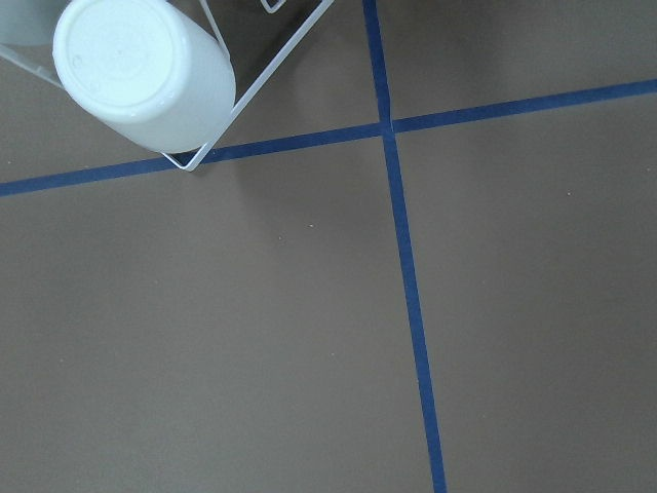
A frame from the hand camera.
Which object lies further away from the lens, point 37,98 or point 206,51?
point 37,98
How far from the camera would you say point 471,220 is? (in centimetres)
37.0cm
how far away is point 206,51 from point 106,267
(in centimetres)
22.6cm
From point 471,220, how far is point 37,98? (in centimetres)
35.9cm
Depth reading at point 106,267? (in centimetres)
38.4cm
